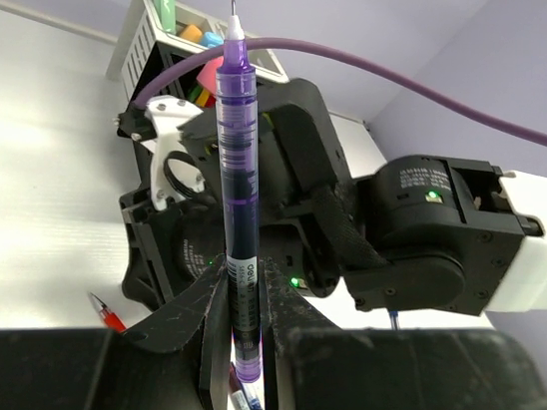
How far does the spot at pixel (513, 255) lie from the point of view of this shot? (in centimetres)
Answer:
17.8cm.
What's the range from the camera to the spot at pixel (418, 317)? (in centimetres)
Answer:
58.5cm.
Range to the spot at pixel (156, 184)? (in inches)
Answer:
9.8in.
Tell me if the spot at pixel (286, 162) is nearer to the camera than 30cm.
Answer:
Yep.
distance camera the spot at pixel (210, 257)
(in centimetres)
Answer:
24.2cm.
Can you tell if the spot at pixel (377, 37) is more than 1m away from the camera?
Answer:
Nope.
